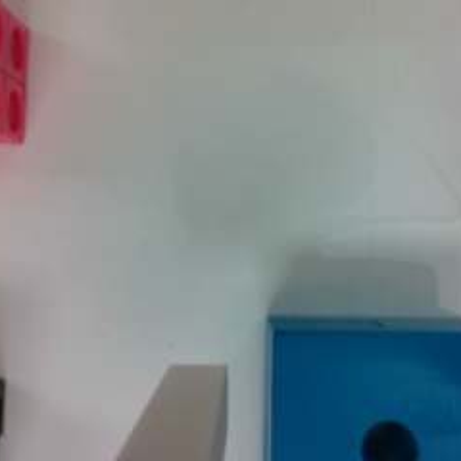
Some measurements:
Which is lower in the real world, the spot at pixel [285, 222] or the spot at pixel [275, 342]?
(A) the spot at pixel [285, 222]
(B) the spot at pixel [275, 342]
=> (A) the spot at pixel [285, 222]
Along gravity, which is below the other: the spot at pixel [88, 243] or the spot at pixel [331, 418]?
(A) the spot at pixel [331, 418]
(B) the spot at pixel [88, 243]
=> (B) the spot at pixel [88, 243]
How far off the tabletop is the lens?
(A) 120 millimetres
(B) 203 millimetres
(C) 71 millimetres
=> (B) 203 millimetres
